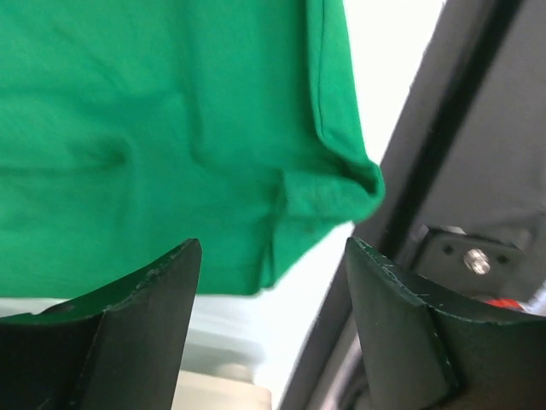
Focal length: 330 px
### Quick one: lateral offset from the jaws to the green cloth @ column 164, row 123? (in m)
left 0.06

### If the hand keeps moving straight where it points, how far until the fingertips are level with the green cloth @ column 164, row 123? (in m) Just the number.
0.07

